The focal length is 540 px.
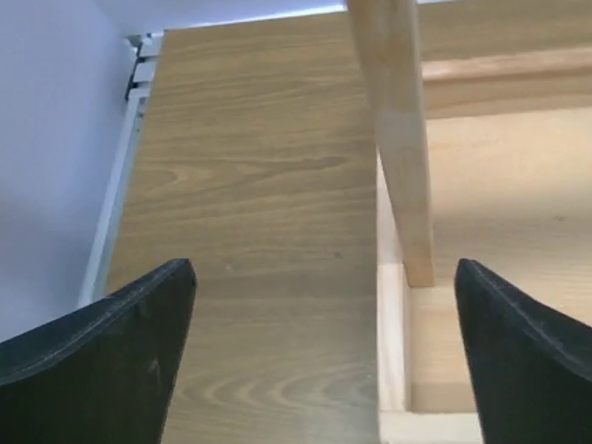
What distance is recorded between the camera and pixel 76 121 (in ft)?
1.484

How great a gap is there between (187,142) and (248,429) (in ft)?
0.735

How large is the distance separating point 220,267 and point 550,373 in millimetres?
324

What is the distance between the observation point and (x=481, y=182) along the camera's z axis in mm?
358

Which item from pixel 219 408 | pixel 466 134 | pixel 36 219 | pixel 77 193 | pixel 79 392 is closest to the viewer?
pixel 79 392

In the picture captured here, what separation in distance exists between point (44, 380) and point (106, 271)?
0.364 m

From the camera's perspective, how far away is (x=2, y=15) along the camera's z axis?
38.5cm

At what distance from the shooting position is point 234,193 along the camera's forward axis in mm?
411

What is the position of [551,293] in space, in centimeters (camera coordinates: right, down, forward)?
(15.5, 4.4, 31.6)

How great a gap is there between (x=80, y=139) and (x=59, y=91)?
0.041 meters

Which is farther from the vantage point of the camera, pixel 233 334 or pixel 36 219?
pixel 36 219

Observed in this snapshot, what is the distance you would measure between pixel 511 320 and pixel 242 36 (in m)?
0.425

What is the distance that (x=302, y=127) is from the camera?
41.7cm

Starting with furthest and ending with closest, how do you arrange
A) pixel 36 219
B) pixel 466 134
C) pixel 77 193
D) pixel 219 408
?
pixel 77 193 → pixel 36 219 → pixel 466 134 → pixel 219 408

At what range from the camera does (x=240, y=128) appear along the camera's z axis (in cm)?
43.3

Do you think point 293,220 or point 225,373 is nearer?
point 225,373

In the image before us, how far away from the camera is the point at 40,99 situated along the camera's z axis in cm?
41.5

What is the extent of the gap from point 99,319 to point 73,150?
37.8 cm

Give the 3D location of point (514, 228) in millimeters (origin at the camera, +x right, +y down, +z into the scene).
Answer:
(141, 4, 338)

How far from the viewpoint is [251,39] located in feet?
1.536

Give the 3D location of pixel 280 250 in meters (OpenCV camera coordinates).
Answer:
(-0.010, 0.020, 0.383)

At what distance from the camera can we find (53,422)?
0.272 feet
